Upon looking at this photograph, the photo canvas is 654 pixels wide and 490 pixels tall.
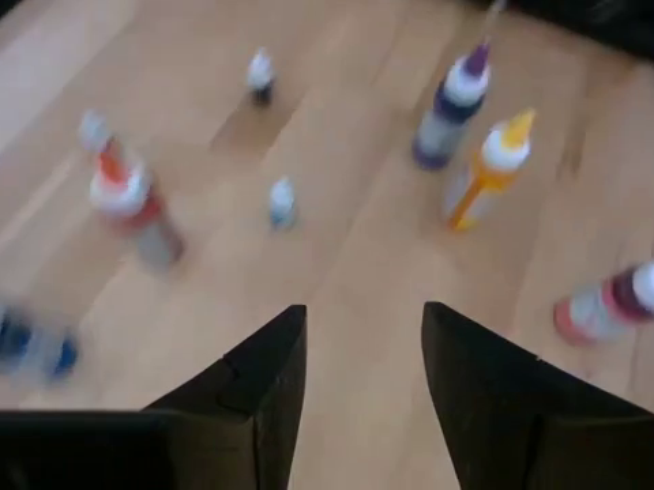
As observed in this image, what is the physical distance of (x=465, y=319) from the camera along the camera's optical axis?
9.6 centimetres

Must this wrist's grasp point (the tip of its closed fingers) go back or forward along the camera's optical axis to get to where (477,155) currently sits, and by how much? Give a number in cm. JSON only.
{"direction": "forward", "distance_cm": 18.7}

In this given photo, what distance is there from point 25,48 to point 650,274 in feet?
1.727

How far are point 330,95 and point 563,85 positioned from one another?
9.23 inches

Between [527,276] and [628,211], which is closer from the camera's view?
[527,276]

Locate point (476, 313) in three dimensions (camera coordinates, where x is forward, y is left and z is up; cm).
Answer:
(33.3, -11.3, -5.2)

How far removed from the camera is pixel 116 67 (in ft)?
1.316

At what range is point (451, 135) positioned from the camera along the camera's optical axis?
0.336m

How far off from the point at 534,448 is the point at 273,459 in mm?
39

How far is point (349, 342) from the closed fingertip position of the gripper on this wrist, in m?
0.213

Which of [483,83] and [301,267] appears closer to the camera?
[483,83]

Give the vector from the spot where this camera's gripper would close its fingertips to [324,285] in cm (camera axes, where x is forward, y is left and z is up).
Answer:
(22.3, 1.2, -1.0)

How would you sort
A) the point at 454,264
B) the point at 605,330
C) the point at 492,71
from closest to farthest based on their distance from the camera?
the point at 605,330, the point at 454,264, the point at 492,71

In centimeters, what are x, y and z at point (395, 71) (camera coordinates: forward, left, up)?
(42.6, -6.6, 16.8)

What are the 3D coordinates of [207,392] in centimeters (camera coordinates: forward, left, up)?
(6.3, 1.7, -2.1)

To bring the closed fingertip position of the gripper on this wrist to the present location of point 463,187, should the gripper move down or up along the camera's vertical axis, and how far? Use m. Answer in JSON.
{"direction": "up", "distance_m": 0.062}

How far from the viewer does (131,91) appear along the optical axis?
391 mm

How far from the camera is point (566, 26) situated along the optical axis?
463 mm

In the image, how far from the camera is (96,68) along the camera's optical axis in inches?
15.69

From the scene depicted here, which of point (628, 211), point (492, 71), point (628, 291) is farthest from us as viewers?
point (492, 71)

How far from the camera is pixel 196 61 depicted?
411 millimetres

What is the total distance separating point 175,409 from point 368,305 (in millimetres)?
277

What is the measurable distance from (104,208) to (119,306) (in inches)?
3.68

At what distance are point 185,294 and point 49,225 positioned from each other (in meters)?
0.121

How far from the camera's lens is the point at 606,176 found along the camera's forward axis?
1.296ft

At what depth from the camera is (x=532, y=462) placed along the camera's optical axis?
6.1 centimetres

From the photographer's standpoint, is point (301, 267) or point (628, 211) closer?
point (301, 267)
